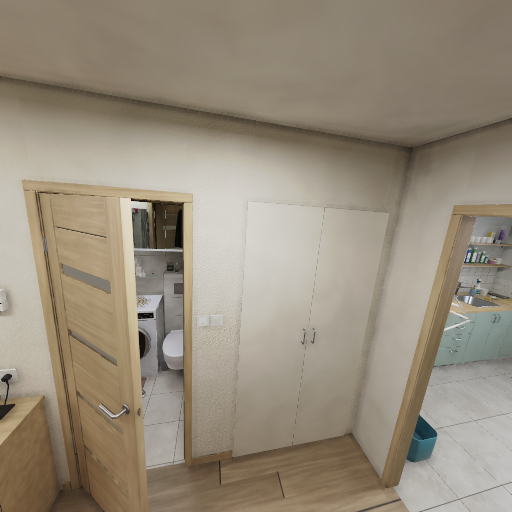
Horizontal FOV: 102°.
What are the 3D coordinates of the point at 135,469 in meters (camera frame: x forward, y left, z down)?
(1.018, 0.598, 1.059)

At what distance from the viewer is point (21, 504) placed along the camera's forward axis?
44.50 inches

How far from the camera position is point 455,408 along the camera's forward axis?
229.2 cm

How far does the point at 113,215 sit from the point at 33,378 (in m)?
1.280

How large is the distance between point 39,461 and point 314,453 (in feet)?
6.371

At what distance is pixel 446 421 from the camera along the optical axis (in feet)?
6.996

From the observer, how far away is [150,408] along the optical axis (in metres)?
2.047

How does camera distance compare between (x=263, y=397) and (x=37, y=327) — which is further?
(x=263, y=397)

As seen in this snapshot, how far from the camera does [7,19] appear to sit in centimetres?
61.6

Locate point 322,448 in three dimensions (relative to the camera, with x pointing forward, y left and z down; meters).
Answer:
(1.804, -0.585, 1.693)

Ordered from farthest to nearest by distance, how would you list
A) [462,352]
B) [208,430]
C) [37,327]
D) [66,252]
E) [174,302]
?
[462,352], [174,302], [208,430], [37,327], [66,252]

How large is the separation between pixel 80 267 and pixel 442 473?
118.52 inches

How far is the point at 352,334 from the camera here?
165.6cm

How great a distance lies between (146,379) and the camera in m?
2.381

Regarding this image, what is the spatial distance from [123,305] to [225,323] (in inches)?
28.43

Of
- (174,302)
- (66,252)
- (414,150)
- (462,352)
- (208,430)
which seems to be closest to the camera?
(66,252)

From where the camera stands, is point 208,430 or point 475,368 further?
point 475,368

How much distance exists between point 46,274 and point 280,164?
1.456 m

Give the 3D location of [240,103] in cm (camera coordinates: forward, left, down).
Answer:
(100.3, 7.6, -74.5)

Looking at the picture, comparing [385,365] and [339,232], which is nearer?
[339,232]

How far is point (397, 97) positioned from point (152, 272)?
2.748 metres

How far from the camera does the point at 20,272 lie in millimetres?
1096

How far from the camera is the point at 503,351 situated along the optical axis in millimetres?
3103
